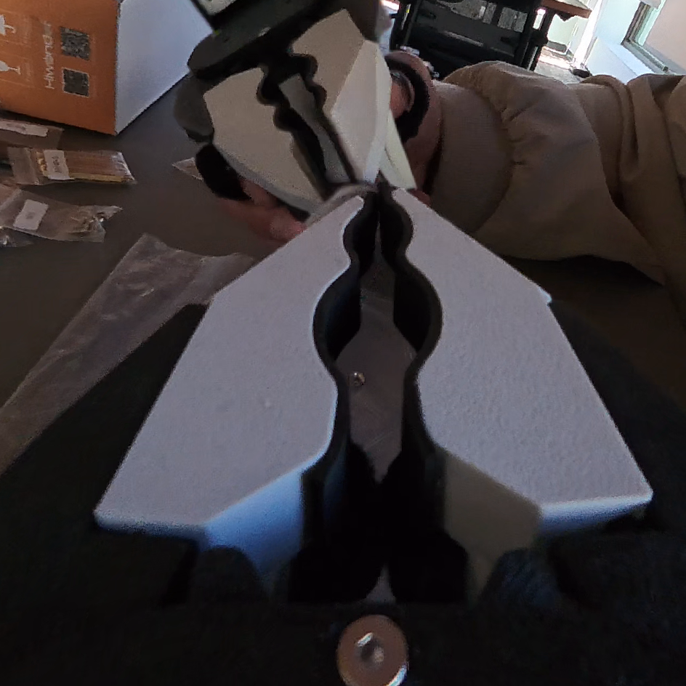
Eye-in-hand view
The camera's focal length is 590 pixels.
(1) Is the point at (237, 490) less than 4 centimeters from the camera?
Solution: no
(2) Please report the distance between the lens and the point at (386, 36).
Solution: 225.4 centimeters
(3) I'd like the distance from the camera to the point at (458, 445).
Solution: 7.4 centimeters
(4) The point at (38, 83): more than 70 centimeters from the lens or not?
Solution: no
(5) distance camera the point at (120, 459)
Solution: 7.6 centimeters
